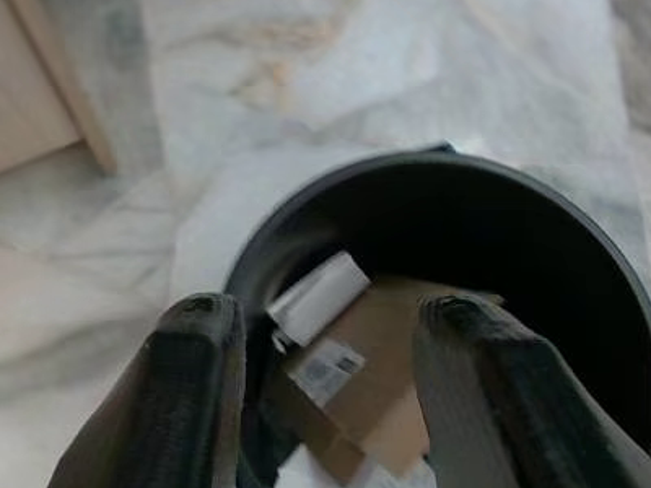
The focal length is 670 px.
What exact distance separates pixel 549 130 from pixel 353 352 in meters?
0.439

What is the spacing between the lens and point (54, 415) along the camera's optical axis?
0.654 m

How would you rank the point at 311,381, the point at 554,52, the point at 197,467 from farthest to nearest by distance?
the point at 554,52 > the point at 311,381 > the point at 197,467

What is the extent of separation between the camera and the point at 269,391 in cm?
56.0

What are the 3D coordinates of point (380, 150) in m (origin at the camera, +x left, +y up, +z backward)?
(-0.062, 0.109, -0.781)

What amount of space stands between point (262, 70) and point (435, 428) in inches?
29.47

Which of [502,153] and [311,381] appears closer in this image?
[311,381]

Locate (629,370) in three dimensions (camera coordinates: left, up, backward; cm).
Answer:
(-20.0, -8.4, -45.2)

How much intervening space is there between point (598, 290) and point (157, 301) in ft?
1.423

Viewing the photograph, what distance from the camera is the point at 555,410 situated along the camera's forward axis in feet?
0.218

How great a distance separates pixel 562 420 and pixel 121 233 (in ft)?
2.290

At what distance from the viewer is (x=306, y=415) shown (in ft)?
1.634

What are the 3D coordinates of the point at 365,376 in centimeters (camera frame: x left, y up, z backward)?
(-2.8, -9.5, -47.9)

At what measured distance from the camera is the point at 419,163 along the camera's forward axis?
1.515 feet

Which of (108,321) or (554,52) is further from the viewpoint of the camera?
(554,52)

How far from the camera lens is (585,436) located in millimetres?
64

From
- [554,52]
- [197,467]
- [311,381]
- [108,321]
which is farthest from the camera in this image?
[554,52]

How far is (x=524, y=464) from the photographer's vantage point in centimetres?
6.3

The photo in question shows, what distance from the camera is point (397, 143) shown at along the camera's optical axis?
78.6cm

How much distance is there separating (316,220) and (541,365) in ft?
1.392

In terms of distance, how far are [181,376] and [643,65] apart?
2.996 feet

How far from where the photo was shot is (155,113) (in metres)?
0.769

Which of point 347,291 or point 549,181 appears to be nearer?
point 347,291
